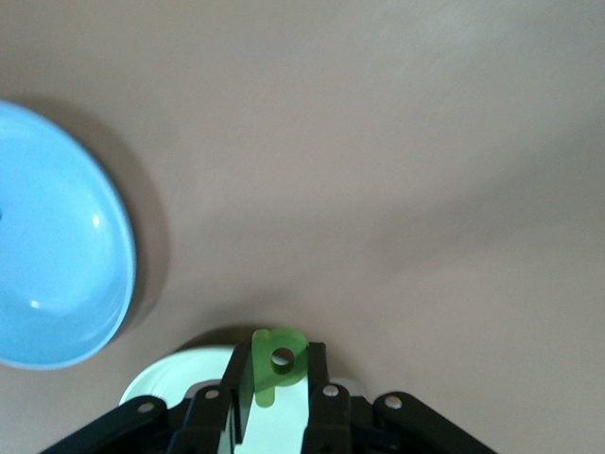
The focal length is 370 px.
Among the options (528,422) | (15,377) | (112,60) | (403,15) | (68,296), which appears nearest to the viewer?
(403,15)

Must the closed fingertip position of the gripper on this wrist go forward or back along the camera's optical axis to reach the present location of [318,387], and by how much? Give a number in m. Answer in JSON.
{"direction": "back", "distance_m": 0.045}

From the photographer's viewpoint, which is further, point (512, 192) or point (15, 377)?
point (15, 377)

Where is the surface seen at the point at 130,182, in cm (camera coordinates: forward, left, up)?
(26.2, 12.5, 3.3)

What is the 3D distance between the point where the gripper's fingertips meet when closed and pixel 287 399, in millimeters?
139

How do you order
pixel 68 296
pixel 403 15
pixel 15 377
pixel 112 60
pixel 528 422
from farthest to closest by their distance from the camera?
pixel 15 377, pixel 68 296, pixel 528 422, pixel 112 60, pixel 403 15

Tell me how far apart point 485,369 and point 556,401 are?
2.16 inches

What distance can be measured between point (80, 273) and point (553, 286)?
33.9cm

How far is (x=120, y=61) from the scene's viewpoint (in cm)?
24.1

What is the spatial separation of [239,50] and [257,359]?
18.5cm

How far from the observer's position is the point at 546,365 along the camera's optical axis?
252mm

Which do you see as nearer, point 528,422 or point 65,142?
point 65,142

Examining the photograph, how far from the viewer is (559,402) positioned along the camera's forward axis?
10.13 inches

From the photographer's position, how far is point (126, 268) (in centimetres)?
25.6

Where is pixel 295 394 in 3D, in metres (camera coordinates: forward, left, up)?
(0.281, 0.007, -0.128)

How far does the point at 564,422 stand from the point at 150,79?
0.375m

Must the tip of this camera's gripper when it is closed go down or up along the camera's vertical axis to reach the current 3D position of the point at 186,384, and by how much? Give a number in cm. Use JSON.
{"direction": "down", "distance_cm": 6.5}

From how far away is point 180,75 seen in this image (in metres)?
0.238

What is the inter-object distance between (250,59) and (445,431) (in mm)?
221

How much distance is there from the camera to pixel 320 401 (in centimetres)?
11.1

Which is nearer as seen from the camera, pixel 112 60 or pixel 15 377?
pixel 112 60

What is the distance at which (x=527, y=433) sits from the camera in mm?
267

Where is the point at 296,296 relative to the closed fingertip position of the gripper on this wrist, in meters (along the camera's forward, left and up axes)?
(0.102, -0.005, 0.011)

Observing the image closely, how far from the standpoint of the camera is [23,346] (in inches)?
11.72

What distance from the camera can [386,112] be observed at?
226mm

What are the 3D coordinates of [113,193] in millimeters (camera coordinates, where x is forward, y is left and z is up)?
(250, 131, 24)
